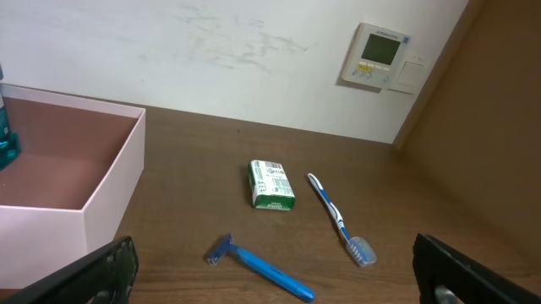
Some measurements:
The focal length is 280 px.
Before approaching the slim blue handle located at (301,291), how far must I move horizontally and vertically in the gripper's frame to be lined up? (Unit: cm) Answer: Shift 3.3 centimeters right and 17.2 centimeters down.
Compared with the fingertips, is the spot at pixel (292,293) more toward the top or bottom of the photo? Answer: The spot at pixel (292,293) is closer to the bottom edge than the fingertips.
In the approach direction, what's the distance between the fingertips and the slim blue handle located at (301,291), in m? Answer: That'd be 0.120 meters.
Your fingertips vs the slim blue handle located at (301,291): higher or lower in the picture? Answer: The fingertips are higher in the picture.
